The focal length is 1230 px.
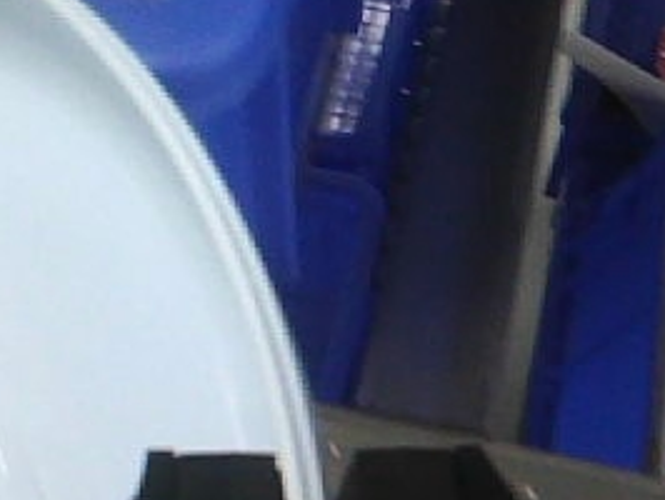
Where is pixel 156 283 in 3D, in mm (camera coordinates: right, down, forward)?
(-21, 4, 144)

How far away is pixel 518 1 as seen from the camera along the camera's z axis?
1.493ft

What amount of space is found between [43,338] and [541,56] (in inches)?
13.22

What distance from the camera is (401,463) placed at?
4.32 inches

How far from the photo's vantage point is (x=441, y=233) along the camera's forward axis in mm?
383

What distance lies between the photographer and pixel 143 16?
234mm

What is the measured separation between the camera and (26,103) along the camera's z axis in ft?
0.50

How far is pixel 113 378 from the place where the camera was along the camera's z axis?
144mm

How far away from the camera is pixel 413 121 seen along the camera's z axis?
41.5 centimetres

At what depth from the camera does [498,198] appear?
0.40 meters

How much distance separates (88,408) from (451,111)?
282 mm

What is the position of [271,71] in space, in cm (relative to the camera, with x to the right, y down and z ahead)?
(-1.2, -3.6, 24.6)

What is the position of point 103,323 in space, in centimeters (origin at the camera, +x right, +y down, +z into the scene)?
(-2.7, 0.9, 14.6)

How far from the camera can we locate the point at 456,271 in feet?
1.24
